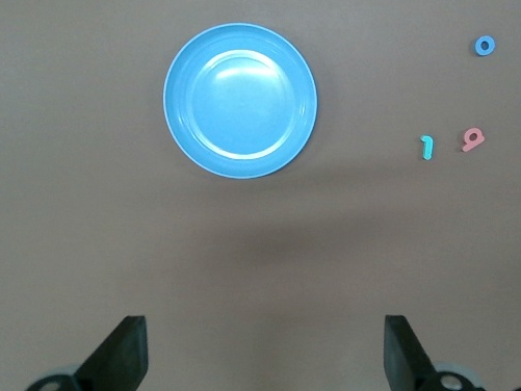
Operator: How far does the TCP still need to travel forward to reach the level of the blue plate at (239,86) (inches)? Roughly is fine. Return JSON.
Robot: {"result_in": 15}
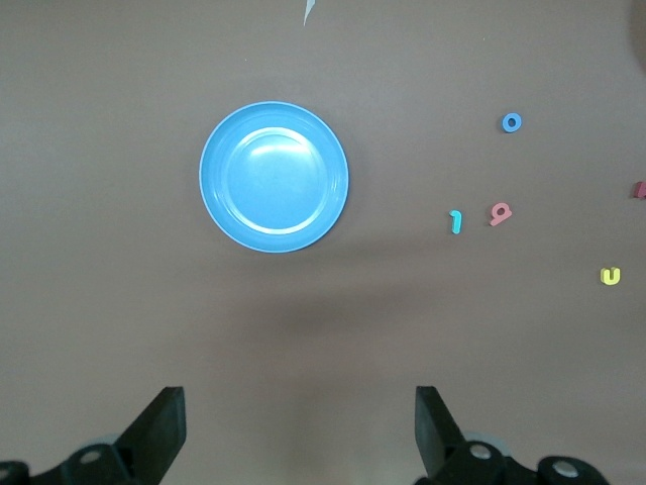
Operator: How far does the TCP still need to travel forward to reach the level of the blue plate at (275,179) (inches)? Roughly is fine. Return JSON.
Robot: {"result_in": 15}
